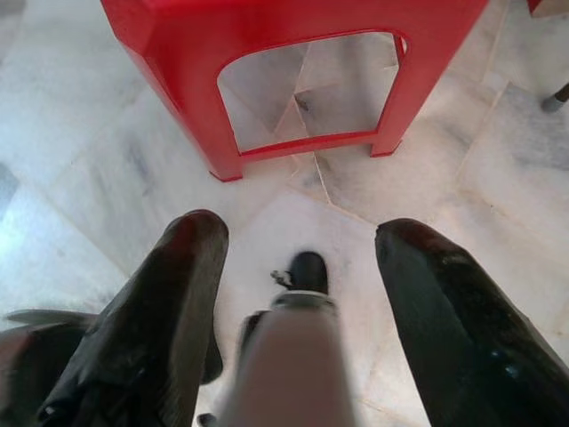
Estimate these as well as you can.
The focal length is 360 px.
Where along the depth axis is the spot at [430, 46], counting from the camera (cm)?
29.7 cm.
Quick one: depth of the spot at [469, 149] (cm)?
64.7 cm.
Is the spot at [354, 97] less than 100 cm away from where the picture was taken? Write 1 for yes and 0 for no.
1
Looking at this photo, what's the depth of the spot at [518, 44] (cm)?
65.3 cm.
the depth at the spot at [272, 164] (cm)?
65.8 cm.
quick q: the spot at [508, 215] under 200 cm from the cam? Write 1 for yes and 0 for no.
1
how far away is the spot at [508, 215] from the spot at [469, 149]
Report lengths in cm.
13.9 cm.
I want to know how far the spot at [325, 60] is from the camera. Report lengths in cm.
66.0 cm.
